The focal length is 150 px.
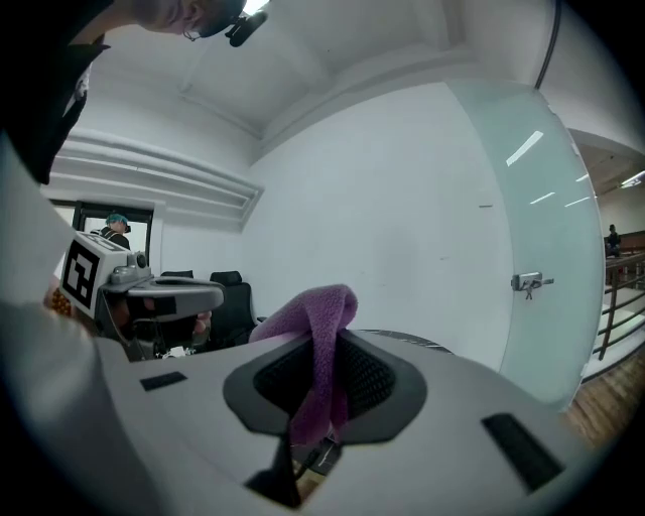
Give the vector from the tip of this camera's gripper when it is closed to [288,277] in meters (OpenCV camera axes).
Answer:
(-0.314, 0.130, 1.178)

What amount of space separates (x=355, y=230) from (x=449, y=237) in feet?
1.854

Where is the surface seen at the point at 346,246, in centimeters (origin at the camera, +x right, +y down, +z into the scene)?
(13.6, -6.8, 101.6)

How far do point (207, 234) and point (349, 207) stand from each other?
149.8 centimetres

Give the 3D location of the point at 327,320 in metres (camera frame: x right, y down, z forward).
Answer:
(0.001, 0.043, 0.097)

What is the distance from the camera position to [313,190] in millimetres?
1161

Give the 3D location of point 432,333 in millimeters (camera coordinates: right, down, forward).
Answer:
(596, 428, 697)

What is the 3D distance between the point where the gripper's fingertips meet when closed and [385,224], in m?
0.896

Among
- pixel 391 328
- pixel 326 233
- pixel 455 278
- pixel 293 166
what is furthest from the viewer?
pixel 293 166

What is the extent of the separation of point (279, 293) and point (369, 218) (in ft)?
3.280

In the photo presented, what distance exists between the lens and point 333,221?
3.514 feet

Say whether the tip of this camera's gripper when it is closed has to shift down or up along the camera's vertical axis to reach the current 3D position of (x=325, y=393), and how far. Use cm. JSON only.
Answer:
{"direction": "down", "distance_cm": 4.1}

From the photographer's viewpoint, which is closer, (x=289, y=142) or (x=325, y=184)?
(x=325, y=184)

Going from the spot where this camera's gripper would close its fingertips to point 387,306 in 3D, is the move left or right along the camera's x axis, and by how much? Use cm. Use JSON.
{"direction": "right", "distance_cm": 37.5}

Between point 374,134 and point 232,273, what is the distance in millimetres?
1839

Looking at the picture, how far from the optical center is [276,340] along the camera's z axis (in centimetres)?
8.5

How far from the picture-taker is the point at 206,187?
1.179 m

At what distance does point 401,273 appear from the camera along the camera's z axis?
824 millimetres

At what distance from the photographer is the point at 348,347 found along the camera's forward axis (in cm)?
8.5

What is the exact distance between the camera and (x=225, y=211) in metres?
1.537

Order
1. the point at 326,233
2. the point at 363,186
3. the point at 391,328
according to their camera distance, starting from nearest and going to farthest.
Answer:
the point at 391,328, the point at 363,186, the point at 326,233

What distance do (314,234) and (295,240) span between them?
0.647 ft

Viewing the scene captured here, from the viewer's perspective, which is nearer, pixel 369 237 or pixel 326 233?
pixel 369 237

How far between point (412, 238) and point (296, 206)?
92.6 cm

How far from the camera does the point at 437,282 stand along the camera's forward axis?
71.2cm

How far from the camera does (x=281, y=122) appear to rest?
1.506 m
